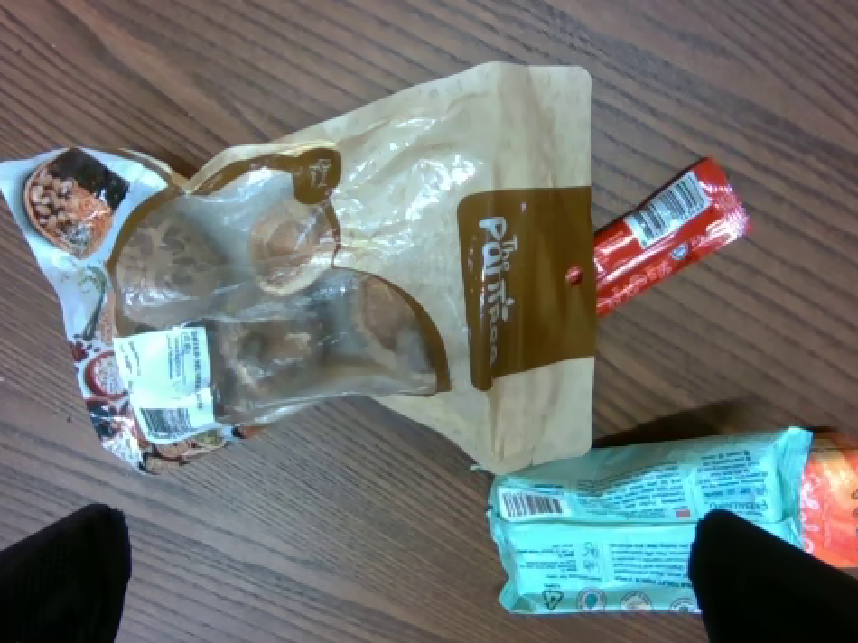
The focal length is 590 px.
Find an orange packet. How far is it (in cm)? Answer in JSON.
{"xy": [842, 506], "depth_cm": 23.9}
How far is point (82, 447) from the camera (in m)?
0.272
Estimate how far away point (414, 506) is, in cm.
27.5
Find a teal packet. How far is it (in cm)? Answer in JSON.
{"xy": [636, 526], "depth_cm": 23.6}
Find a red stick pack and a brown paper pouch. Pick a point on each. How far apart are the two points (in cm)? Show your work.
Red stick pack: pixel (669, 226), depth: about 23.1 cm
Brown paper pouch: pixel (519, 271), depth: about 21.4 cm
Gap across the image: about 6.6 cm
Depth gap = 23.1 - 21.4 = 1.7 cm
Straight-line distance = sqrt(gap across the image^2 + depth gap^2) = sqrt(6.6^2 + 1.7^2) = 6.8 cm
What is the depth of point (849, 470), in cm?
23.7
